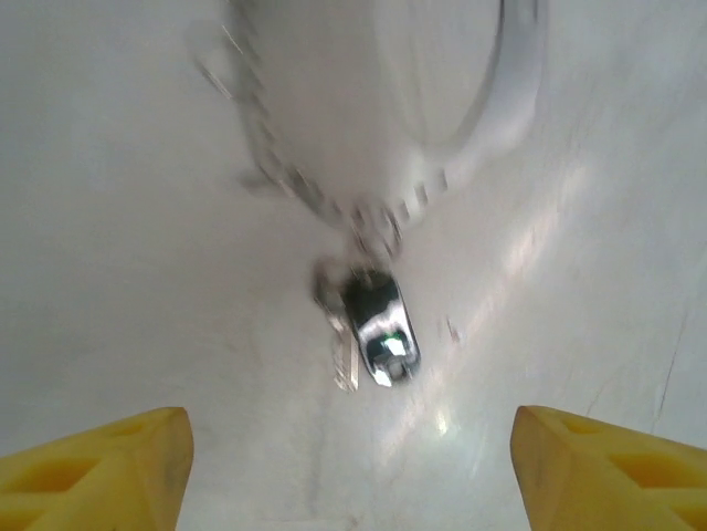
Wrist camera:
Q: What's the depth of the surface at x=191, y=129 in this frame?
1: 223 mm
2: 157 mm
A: 2: 157 mm
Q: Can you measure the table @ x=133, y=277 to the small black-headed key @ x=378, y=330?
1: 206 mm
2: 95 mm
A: 2: 95 mm
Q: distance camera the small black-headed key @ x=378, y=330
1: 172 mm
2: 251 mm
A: 1: 172 mm
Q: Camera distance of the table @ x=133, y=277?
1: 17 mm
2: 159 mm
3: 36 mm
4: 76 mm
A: 2: 159 mm
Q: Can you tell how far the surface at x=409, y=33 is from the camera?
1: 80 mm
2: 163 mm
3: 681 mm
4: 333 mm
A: 2: 163 mm
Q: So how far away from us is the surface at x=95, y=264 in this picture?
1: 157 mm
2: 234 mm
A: 1: 157 mm
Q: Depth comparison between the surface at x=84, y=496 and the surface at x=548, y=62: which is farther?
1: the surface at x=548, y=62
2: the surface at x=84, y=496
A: 1: the surface at x=548, y=62
